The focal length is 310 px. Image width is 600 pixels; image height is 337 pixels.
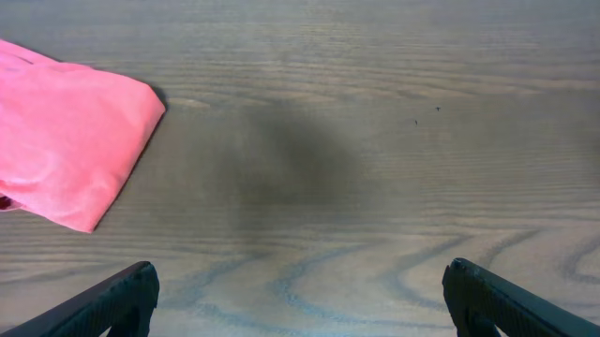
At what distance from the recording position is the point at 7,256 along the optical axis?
0.992 feet

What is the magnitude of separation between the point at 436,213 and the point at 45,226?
418mm

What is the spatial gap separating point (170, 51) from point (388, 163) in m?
0.32

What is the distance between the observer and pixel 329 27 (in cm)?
43.4

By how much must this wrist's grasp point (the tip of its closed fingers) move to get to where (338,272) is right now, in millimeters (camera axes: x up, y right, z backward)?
(-72, 38, -214)

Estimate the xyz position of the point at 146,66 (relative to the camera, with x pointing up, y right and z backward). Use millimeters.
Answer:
(134, -204, -396)

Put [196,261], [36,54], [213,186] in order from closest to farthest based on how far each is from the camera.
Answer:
1. [196,261]
2. [213,186]
3. [36,54]

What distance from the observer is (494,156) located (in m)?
0.37

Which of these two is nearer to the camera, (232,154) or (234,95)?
(232,154)

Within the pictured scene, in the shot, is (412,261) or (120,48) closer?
(412,261)

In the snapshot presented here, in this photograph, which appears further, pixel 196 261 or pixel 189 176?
pixel 189 176

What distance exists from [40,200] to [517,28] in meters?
0.65

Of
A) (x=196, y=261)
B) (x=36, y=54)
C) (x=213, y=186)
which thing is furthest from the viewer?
(x=36, y=54)

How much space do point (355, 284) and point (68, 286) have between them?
282mm

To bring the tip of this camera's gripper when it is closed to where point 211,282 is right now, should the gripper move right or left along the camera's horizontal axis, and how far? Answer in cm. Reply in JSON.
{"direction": "left", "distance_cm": 8.9}

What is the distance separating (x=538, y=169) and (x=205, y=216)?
39.3cm

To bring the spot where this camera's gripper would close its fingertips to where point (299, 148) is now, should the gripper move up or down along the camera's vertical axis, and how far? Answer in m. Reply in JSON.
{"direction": "up", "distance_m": 0.058}

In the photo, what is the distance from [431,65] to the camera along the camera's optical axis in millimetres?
416

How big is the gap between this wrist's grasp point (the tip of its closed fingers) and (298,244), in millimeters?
228

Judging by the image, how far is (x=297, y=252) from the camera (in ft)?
1.03

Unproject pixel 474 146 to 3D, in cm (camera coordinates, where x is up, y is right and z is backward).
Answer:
(2.8, 21.2, -37.2)

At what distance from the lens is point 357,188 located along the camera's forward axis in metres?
0.34

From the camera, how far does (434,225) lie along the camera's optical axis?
33.2cm

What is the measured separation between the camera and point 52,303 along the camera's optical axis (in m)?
0.29

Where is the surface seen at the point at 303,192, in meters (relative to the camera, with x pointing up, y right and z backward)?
(-0.026, 0.001, -0.340)

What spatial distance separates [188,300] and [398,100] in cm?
33.4

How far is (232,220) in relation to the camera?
325 mm
